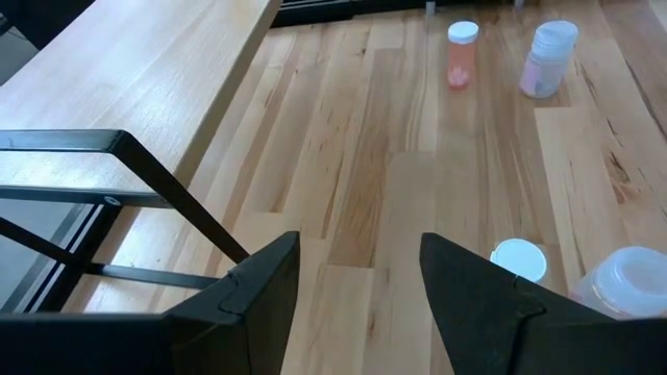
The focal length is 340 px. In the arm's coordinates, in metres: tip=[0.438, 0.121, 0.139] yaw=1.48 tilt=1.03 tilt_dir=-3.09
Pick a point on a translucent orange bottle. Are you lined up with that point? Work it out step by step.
Translucent orange bottle: at (464, 30)
Spot straight below the gripper: (402, 351)
Gap right in the image ≈ 0.093 m
Gap up in the image ≈ 0.254 m
Image right, in the arm's axes = (cos(yaw), sin(yaw)) = (cos(1.48), sin(1.48)) = (0.091, 0.996)
Image up, in the arm's axes = (-sin(yaw), cos(yaw)) = (-0.996, 0.091)
Move = gap right × image right + gap up × image up = 0.093 × (0.091, 0.996) + 0.254 × (-0.996, 0.091) = (-0.245, 0.116) m
New position = tip + move = (0.438, 0.121) + (-0.245, 0.116) = (0.193, 0.237) m
Length of the move = √((-0.245)² + 0.116²) = 0.271 m
Lined up (within 0.02 m)? 0.271 ≥ 0.02, so no
